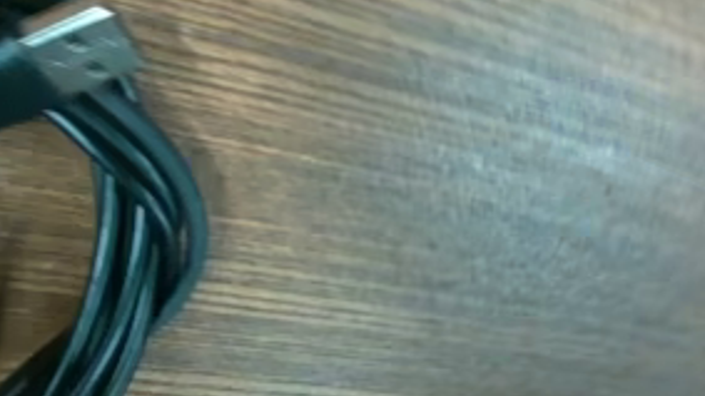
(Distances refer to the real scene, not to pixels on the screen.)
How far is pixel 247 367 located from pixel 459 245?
52 mm

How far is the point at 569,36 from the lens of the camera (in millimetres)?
171

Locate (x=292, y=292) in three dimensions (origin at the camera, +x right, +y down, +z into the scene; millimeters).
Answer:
(-12, 19, 164)

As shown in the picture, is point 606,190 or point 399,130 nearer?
point 399,130

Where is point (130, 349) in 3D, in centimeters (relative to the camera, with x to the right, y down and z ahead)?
(-3.9, 2.7, 14.1)

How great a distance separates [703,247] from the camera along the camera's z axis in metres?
0.204

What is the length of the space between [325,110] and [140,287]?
0.157 ft

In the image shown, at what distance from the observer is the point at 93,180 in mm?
138

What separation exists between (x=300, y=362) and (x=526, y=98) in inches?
2.87

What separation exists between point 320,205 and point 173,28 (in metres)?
0.045

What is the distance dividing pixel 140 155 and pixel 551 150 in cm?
9.1

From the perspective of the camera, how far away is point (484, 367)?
188mm

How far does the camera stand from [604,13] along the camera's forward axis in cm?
17.2

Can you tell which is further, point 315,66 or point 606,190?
point 606,190

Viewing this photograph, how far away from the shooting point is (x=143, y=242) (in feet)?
0.448

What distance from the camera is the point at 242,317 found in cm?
16.1

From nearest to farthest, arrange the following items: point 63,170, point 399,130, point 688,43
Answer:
point 63,170, point 399,130, point 688,43

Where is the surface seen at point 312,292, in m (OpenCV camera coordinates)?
(-0.008, 0.019, 0.165)

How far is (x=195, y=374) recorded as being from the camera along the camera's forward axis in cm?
16.1

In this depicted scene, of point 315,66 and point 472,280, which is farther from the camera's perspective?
point 472,280

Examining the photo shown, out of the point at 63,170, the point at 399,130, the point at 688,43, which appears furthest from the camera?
the point at 688,43

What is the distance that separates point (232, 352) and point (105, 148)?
0.181 ft

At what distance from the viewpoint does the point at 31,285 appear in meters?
0.143
